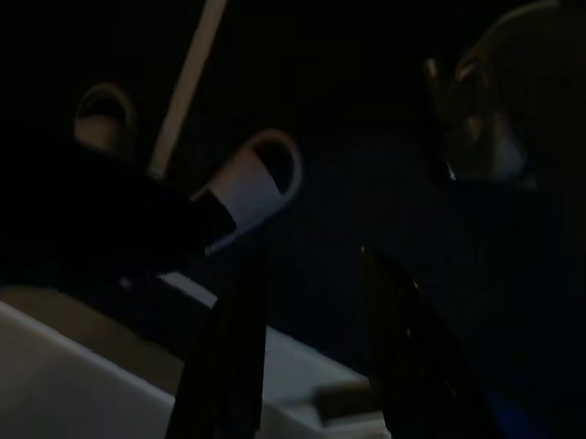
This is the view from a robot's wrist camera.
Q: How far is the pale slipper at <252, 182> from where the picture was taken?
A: 54.6 cm
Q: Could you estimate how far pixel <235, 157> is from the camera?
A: 56.6 cm
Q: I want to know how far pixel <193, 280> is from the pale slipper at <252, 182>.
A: 24.1 cm
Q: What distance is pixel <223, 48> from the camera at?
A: 58.1 cm
